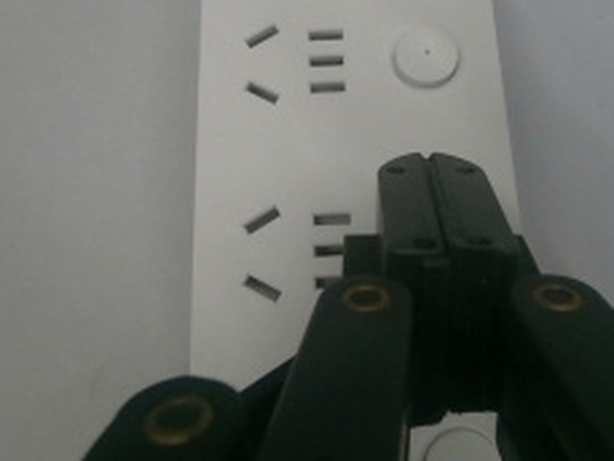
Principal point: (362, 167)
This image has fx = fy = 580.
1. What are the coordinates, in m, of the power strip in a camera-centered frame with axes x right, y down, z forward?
(-0.003, -0.019, 0.127)
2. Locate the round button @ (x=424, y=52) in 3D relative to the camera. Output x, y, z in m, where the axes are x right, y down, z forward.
(0.014, -0.025, 0.128)
